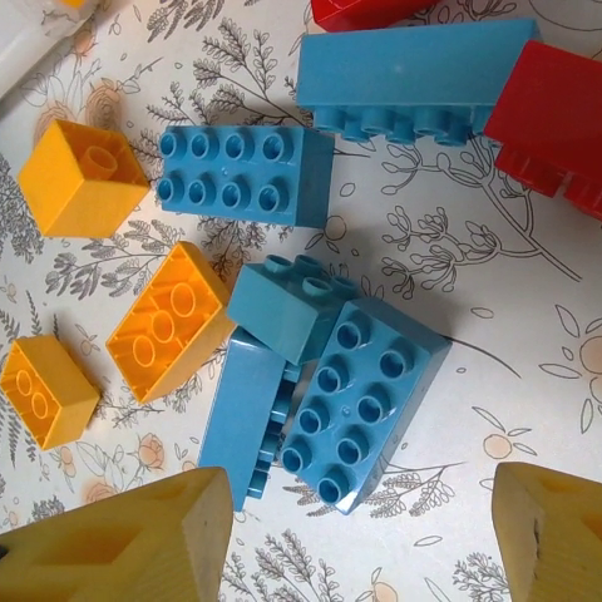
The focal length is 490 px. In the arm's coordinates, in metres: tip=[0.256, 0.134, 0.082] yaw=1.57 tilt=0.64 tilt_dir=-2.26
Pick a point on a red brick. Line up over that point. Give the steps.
Red brick: pixel (590, 124)
Spot straight below the gripper: (472, 402)
Offset right in the picture ≈ 0.038 m
Offset up in the picture ≈ 0.067 m
Picture right, in the arm's axes = (cos(yaw), sin(yaw)) = (cos(1.57), sin(1.57)) = (0.001, 1.000)
Picture up, in the arm's axes = (-sin(yaw), cos(yaw)) = (-1.000, 0.001)
Move = offset right · picture right + offset up · picture up = 0.038 · (0.001, 1.000) + 0.067 · (-1.000, 0.001) = (-0.067, 0.038) m
Target = tip + move = (0.256, 0.134) + (-0.067, 0.038) = (0.189, 0.172) m
Length of the move = √((-0.067)² + 0.038²) = 0.077 m
Lined up already (within 0.02 m)? 0.077 ≥ 0.02, so no
